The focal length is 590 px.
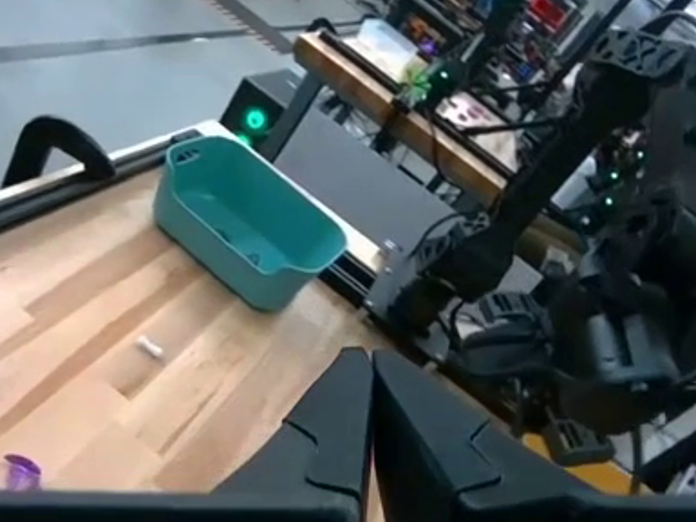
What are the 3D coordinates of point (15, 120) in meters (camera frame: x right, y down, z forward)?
(-1.206, -0.511, 2.066)

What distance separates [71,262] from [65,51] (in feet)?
8.398

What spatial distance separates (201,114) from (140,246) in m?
2.539

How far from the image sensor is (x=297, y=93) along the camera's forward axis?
1762 mm

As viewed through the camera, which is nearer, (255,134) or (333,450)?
(333,450)

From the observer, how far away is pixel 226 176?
2.349 feet

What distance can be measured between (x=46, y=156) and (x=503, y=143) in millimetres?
1609

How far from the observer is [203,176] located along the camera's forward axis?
0.702 metres

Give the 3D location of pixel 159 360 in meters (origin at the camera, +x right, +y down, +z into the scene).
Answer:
(-0.163, 0.086, 0.496)

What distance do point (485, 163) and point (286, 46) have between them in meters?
3.318

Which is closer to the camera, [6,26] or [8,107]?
[8,107]

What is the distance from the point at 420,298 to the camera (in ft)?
2.359

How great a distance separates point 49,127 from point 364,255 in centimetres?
44.2

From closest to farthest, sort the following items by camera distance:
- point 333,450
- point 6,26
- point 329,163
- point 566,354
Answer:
point 333,450 → point 566,354 → point 329,163 → point 6,26

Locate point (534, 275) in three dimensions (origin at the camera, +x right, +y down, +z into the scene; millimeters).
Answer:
(545, 43, 1748)

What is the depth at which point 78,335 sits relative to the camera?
465mm

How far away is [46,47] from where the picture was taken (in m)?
2.563

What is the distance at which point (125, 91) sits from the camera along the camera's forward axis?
270.4 cm

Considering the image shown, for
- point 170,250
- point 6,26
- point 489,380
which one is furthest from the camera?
point 6,26

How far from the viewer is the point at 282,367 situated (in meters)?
0.584

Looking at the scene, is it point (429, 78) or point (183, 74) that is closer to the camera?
point (429, 78)

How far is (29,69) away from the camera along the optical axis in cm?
236.0

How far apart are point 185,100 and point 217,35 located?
1303 mm
